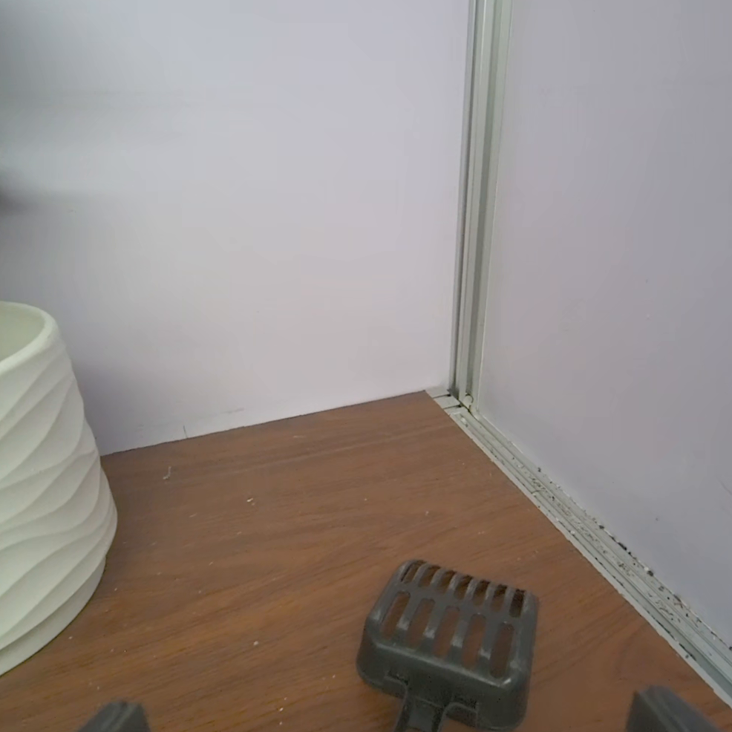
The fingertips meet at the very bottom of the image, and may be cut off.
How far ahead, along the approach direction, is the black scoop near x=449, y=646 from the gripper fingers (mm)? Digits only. 133
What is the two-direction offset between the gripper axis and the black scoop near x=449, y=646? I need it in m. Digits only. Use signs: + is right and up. +0.043, -0.128
